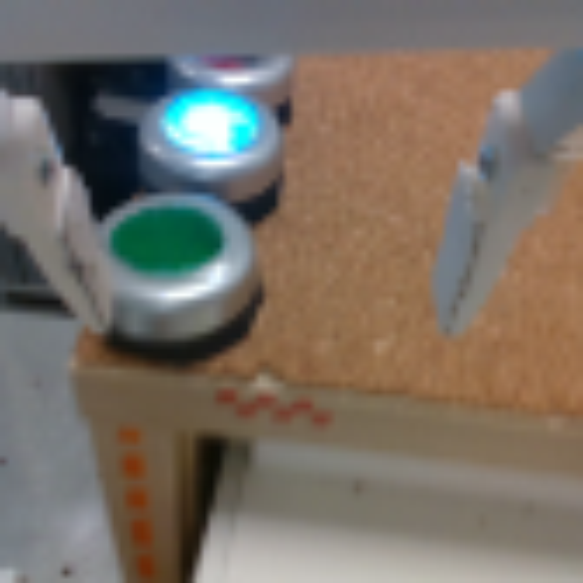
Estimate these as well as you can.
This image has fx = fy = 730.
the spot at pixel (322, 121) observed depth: 424 millimeters
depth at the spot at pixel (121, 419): 316 millimeters
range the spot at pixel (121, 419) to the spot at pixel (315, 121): 207 millimeters
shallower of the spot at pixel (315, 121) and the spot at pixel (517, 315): the spot at pixel (517, 315)
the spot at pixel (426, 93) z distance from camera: 450 millimeters
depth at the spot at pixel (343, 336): 309 millimeters
